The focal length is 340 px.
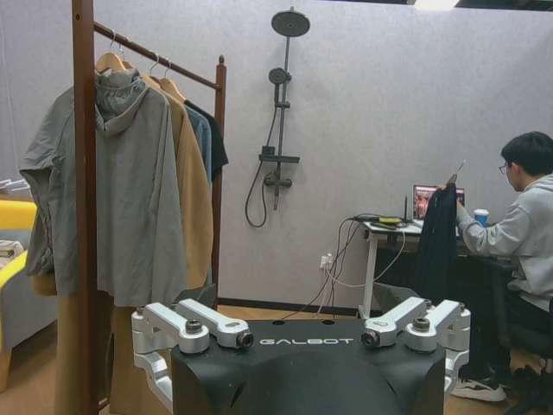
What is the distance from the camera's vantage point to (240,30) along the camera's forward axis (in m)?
2.353

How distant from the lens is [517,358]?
213.5cm

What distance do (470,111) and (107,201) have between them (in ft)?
7.789

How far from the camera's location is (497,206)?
2.417 m

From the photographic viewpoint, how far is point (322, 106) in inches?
94.16

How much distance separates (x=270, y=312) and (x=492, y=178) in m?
1.858

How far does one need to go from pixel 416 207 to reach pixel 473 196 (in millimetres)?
528

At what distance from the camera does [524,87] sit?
2311 mm

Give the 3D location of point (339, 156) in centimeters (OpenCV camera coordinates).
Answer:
(43.3, -39.6, 242.9)

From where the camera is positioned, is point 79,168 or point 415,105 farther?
point 415,105

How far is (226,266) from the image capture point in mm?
2556

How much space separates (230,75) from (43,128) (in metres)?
1.583

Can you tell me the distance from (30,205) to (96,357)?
1.555m

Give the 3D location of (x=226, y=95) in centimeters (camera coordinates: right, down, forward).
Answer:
(-36.6, -83.0, 241.0)

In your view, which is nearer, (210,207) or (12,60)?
(210,207)

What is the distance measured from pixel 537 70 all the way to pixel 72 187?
2845mm

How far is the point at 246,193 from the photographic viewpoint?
8.164 ft

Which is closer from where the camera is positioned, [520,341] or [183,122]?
[183,122]

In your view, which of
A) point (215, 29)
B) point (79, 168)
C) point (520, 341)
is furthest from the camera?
point (215, 29)

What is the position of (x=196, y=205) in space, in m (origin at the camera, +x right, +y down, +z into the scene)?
(-0.258, -0.022, 1.076)

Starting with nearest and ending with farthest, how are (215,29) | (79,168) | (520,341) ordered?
(79,168) < (520,341) < (215,29)

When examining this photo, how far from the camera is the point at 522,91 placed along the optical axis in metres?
2.315

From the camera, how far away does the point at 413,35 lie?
2.305 metres
